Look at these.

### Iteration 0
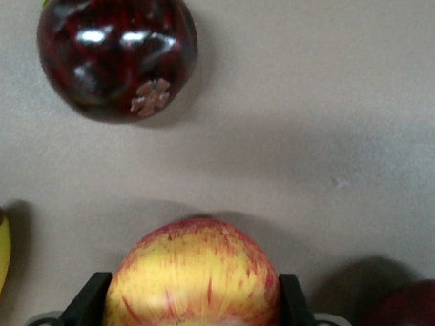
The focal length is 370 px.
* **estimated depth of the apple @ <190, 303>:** 122mm
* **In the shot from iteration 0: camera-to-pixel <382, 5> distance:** 174mm
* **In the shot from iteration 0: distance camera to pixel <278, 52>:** 177mm

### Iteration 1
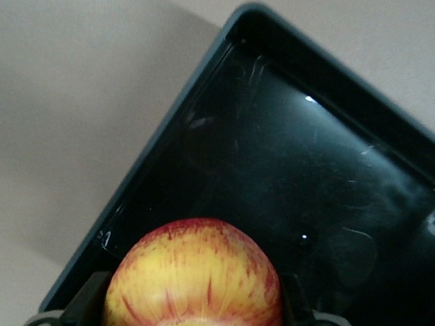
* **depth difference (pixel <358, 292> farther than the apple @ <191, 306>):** 222mm
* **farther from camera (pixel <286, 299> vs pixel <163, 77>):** Pixel <163, 77>

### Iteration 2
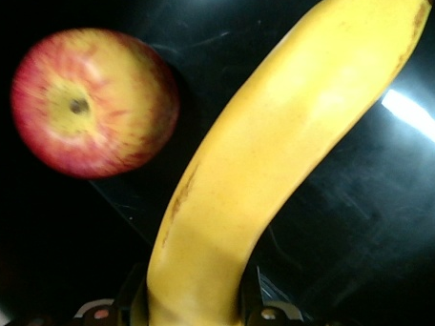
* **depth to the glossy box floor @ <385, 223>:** 212mm
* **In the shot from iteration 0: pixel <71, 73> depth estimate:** 129mm
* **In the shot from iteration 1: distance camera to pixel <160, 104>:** 303mm
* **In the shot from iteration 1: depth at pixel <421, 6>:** 284mm
